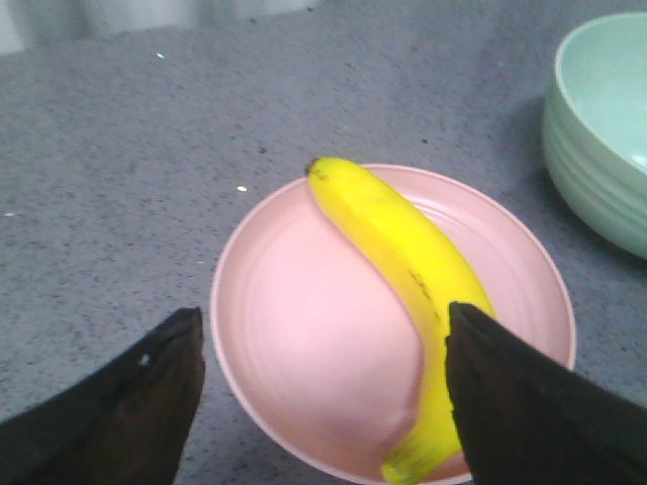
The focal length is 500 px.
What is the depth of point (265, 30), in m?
0.50
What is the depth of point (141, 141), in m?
0.39
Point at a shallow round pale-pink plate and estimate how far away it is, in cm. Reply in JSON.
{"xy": [315, 338], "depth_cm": 28.7}
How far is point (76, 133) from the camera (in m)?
0.39
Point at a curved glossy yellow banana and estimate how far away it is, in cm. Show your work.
Pixel: (423, 267)
Opposite edges: (384, 182), (453, 453)
Apparent size = sqrt((453 - 384)**2 + (453 - 182)**2) = 280 px
Physical size ~ 15.2 cm
Distance = focal length * physical size / apparent size = 500 * 15.2 / 280 = 27.1 cm
